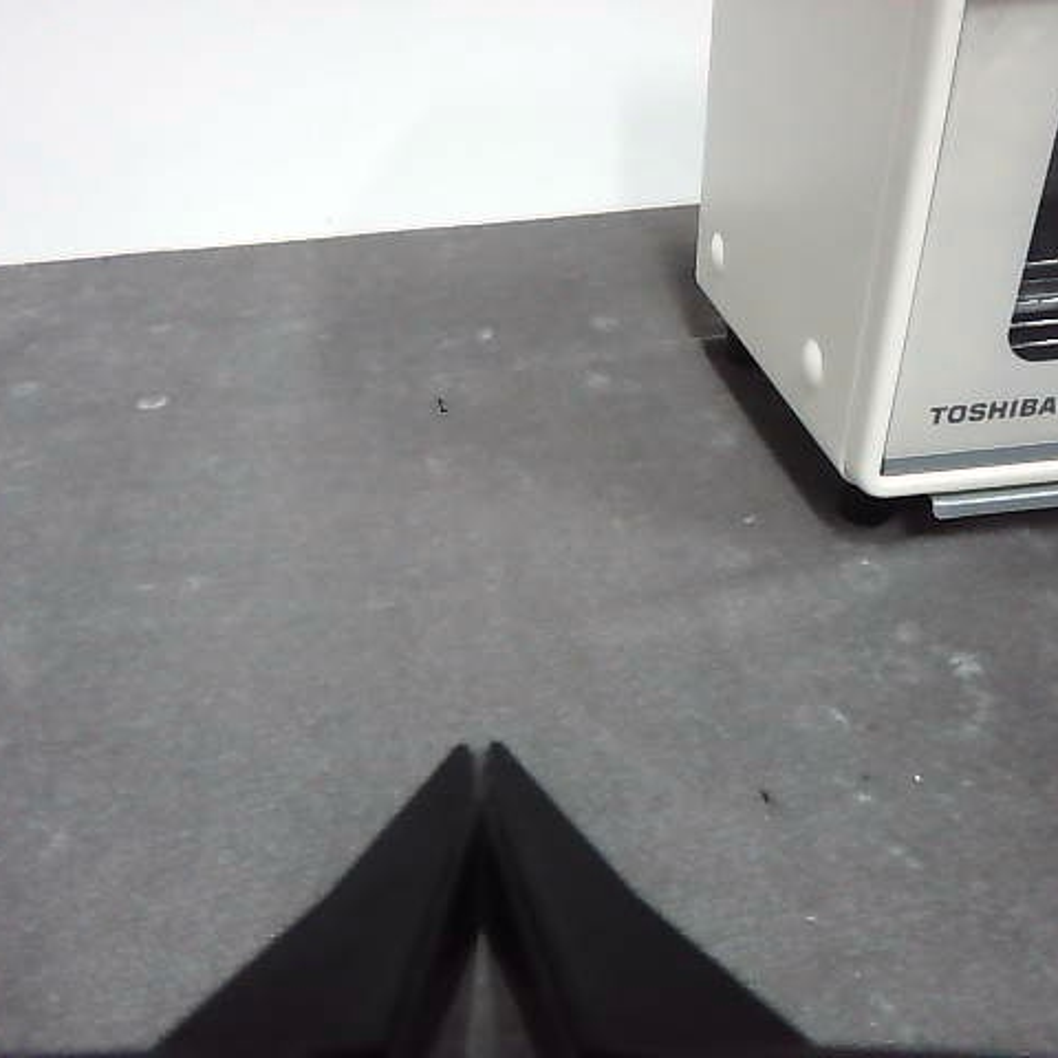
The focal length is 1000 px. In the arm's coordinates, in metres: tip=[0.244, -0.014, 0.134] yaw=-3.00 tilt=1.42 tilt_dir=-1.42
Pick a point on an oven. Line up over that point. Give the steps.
Oven: pixel (940, 245)
Spot straight below the gripper: below the picture
Offset right in the picture ≈ 0.132 m
Offset up in the picture ≈ 0.199 m
Picture right, in the arm's axes = (cos(yaw), sin(yaw)) = (cos(-3.00), sin(-3.00)) = (-0.990, -0.141)
Picture up, in the arm's axes = (-sin(yaw), cos(yaw)) = (0.141, -0.990)
Move = offset right * picture right + offset up * picture up = 0.132 * (-0.990, -0.141) + 0.199 * (0.141, -0.990) = (-0.103, -0.216) m
New position = tip + move = (0.244, -0.014) + (-0.103, -0.216) = (0.141, -0.230) m
Length of the move = sqrt((-0.103)^2 + (-0.216)^2) = 0.239 m
Lined up to begin with (within 0.02 m)? 0.239 >= 0.02, so no
